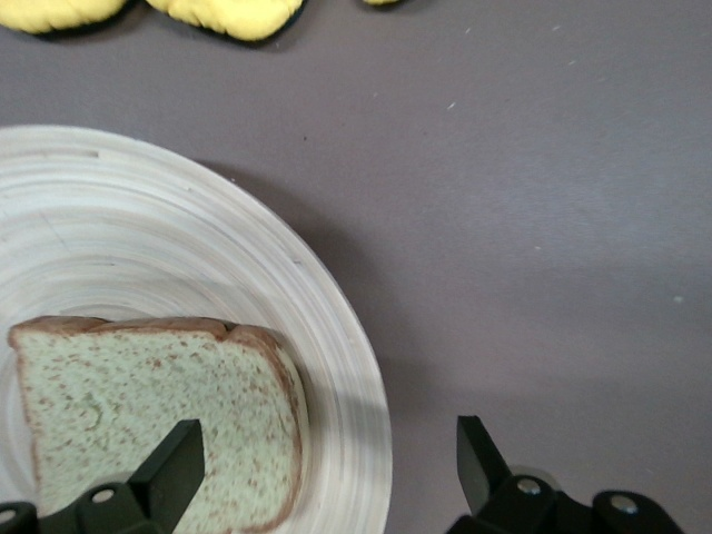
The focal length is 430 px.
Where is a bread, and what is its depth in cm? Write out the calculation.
Pixel: (107, 386)
Endpoints: (29, 424), (306, 427)
Size in pixels = √((306 - 29)² + (427 - 424)²) = 277 px
True size ≈ 13.2 cm
Distance from the camera = focal length · true size / size in pixels = 430 · 13.2 / 277 = 20.5 cm
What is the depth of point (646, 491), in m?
0.225
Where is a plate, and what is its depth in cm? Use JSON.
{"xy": [119, 230], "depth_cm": 19.8}
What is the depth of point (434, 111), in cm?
21.3
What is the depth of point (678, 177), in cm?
21.0
